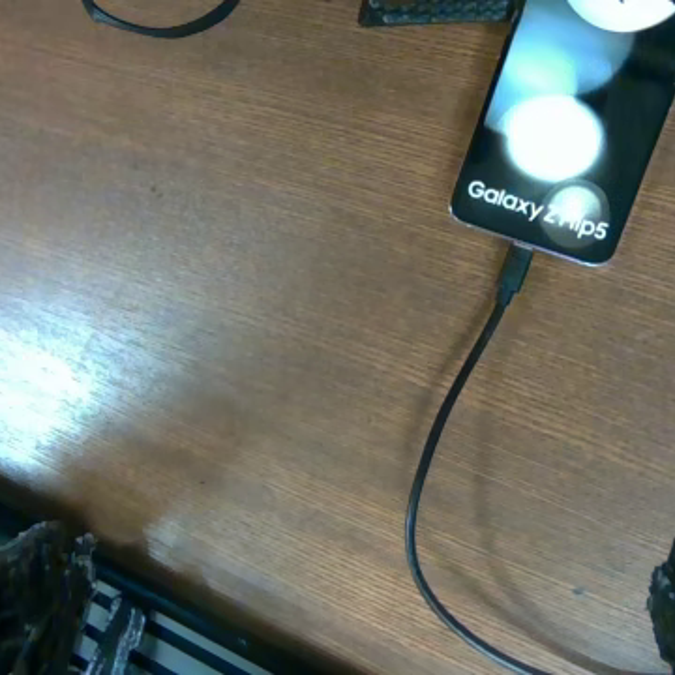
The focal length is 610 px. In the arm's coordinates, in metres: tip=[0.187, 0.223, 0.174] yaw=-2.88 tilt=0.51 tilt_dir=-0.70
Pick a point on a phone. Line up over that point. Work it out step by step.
Phone: pixel (597, 53)
Going straight down, the gripper lands at: (504, 408)
Gap right in the picture ≈ 0.037 m
Gap up in the picture ≈ 0.146 m
Picture right, in the arm's axes = (cos(yaw), sin(yaw)) = (cos(-2.88), sin(-2.88)) = (-0.966, -0.259)
Picture up, in the arm's axes = (-sin(yaw), cos(yaw)) = (0.259, -0.966)
Move = gap right × picture right + gap up × picture up = 0.037 × (-0.966, -0.259) + 0.146 × (0.259, -0.966) = (0.002, -0.151) m
New position = tip + move = (0.187, 0.223) + (0.002, -0.151) = (0.189, 0.072) m
Distance to move = √(0.002² + (-0.151)²) = 0.151 m
Already lined up (within 0.02 m)? 0.151 ≥ 0.02, so no
